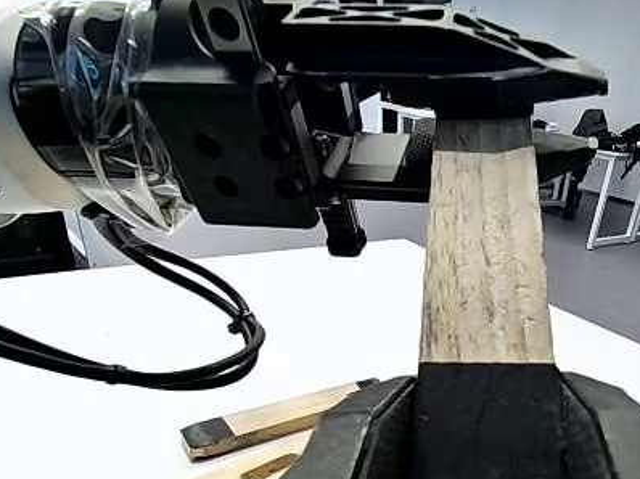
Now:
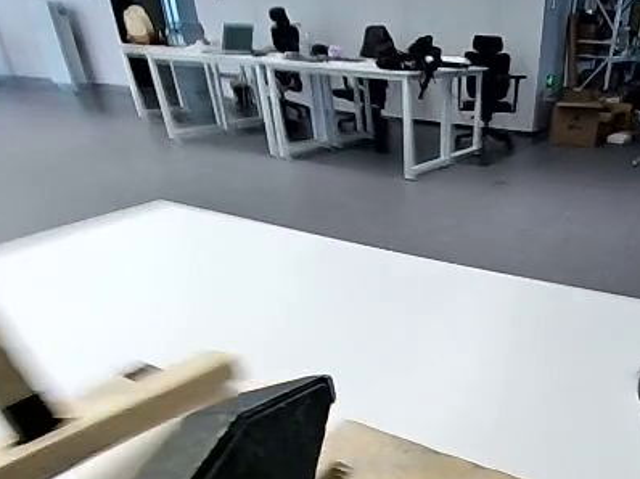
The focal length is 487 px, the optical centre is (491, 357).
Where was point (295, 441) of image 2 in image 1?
on the gripper
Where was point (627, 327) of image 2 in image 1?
out of view
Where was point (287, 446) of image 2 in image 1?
on the gripper
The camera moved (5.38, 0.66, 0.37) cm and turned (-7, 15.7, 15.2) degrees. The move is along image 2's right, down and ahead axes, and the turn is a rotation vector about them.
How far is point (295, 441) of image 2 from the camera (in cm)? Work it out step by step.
In image 1: it moves with the camera, so can't triangulate
Depth ≈ 8.4 cm
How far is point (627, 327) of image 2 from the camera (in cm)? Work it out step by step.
In image 1: out of view, so can't triangulate
Depth ≈ 43.2 cm
